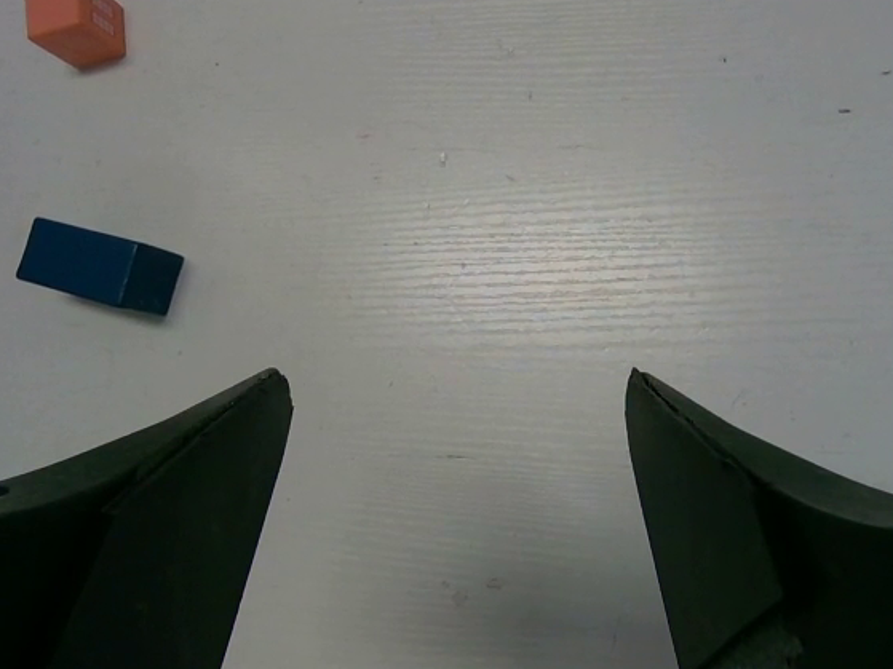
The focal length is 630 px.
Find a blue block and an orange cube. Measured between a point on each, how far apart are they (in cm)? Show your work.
Blue block: pixel (99, 267), depth ≈ 27.1 cm
Orange cube: pixel (75, 18), depth ≈ 29.1 cm
Gap in the image plane ≈ 12.1 cm
Depth gap = 29.1 - 27.1 = 2.0 cm
Total distance = √(gap in the image plane² + depth gap²) = √(12.1² + 2.0²) = 12.3 cm
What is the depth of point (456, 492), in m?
0.26
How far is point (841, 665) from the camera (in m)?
0.07
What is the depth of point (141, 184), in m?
0.31
